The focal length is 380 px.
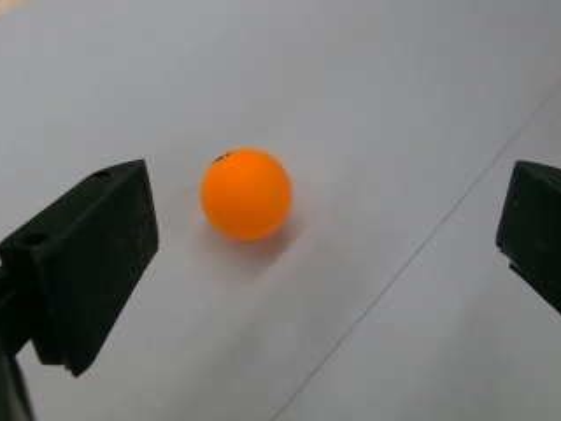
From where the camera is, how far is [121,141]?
20.6 centimetres

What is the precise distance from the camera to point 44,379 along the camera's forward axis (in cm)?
14.7

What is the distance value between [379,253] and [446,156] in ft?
0.241

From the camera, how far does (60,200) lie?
0.075 meters

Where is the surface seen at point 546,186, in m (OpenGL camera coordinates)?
(0.055, 0.005, -0.075)

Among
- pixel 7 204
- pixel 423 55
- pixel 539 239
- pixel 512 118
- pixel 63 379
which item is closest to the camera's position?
pixel 539 239

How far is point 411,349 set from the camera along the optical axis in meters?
0.154

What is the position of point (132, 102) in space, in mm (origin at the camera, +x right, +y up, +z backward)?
(-84, 61, -220)

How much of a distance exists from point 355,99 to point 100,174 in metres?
0.173

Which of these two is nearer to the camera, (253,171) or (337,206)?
(253,171)

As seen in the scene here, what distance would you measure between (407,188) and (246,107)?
0.332 ft

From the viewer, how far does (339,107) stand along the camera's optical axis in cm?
22.1

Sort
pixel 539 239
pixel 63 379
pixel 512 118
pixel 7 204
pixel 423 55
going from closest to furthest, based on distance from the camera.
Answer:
1. pixel 539 239
2. pixel 63 379
3. pixel 7 204
4. pixel 512 118
5. pixel 423 55

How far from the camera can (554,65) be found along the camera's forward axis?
24.5 cm

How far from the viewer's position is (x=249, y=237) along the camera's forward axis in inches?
6.33

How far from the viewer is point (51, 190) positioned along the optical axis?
0.190m

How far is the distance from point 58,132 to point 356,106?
16.6 centimetres

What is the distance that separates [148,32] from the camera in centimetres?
25.2

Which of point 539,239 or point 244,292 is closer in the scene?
point 539,239

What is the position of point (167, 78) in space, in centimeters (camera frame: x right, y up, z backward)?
(-6.7, 7.9, -23.0)

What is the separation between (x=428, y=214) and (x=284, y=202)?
7.7cm

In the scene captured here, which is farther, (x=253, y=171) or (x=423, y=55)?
(x=423, y=55)

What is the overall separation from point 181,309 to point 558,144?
8.83 inches
